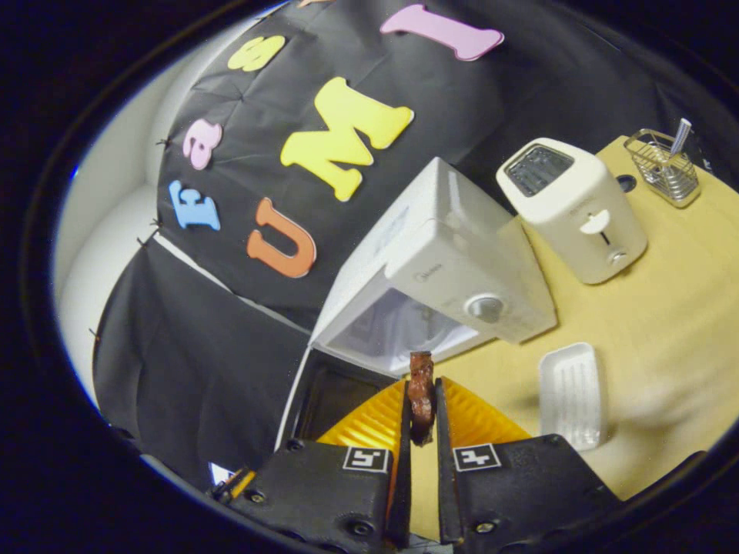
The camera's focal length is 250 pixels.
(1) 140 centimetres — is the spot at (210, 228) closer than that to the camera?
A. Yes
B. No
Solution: A
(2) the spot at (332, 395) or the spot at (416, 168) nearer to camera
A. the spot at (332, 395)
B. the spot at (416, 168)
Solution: A
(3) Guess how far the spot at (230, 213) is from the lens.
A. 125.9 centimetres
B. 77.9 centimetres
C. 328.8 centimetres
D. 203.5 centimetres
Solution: B
